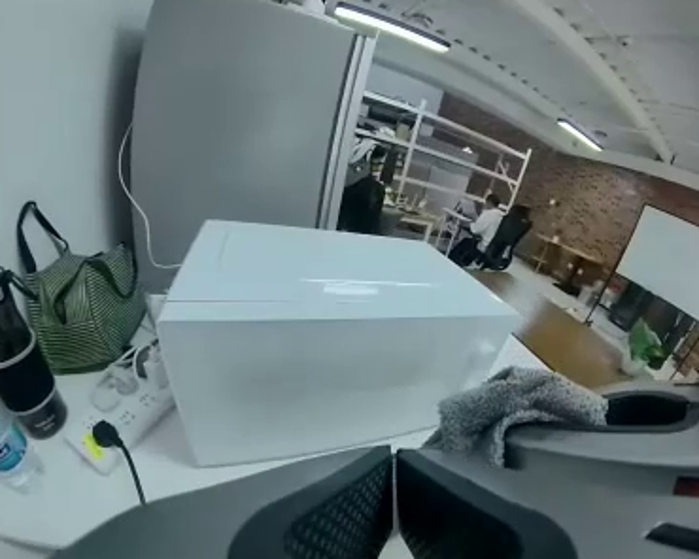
At what distance from the camera does the spot at pixel (263, 125) appear? Answer in m. Round it. Leave out the unit.
0.7
How far is the microwave at pixel (322, 340) from where the picture was taken? Answer in m. Round it. Leave out the unit.
0.3
How distant is the spot at pixel (263, 125) from the microwave at pixel (322, 340)? Answer in m. Round it. Leave out the unit.
0.6
Farther one, the spot at pixel (193, 276) or the spot at pixel (429, 78)?
spot at pixel (429, 78)
